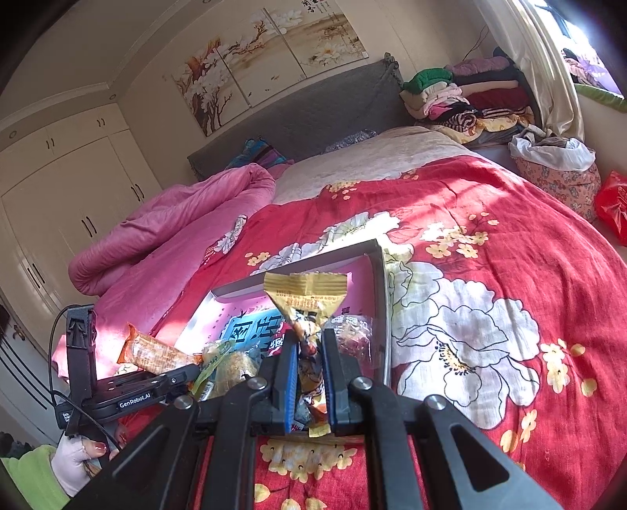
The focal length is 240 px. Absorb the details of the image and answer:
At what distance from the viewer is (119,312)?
1.394ft

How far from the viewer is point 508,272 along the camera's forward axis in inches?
7.09

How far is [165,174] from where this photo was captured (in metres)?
2.34

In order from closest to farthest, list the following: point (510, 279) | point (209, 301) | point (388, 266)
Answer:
point (510, 279)
point (388, 266)
point (209, 301)

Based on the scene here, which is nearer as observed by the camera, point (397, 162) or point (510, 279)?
point (510, 279)

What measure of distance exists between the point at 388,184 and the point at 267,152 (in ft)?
5.43

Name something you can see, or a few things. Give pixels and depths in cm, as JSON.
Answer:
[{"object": "yellow packet", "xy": [310, 310], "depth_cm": 11.6}]

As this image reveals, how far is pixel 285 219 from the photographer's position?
2.006 ft

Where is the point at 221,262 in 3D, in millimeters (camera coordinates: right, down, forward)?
(-222, -29, 569)

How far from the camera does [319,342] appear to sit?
0.359ft

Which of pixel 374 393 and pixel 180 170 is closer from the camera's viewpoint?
pixel 374 393

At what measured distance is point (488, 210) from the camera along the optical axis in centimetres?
27.2

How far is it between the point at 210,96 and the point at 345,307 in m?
2.61

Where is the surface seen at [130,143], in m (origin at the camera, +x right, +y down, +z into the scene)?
(-2.243, -1.623, 2.023)

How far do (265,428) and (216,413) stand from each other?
0.02 metres

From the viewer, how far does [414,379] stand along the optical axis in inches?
6.30

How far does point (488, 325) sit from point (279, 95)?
91.88 inches

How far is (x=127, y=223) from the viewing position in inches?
27.50
